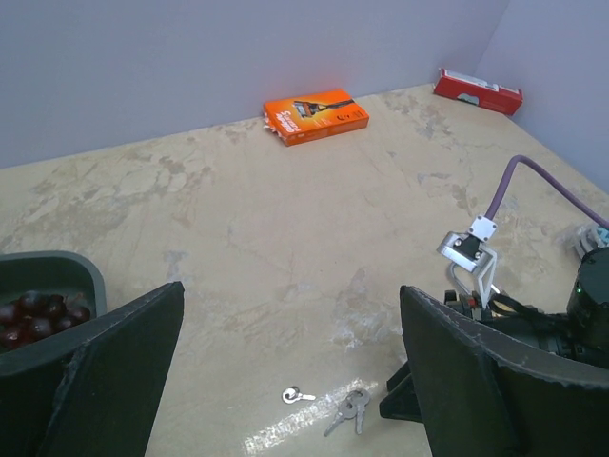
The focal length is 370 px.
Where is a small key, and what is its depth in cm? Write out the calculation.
Pixel: (347, 411)
Edges: (323, 433), (352, 405)
Size in pixels = √((352 - 323)² + (433 - 405)²) = 40 px
Physical size ≈ 4.2 cm
Distance = focal length · physical size / size in pixels = 370 · 4.2 / 40 = 38.9 cm
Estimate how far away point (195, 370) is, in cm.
39.7
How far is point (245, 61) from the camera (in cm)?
60.7
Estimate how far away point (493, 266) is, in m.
0.314
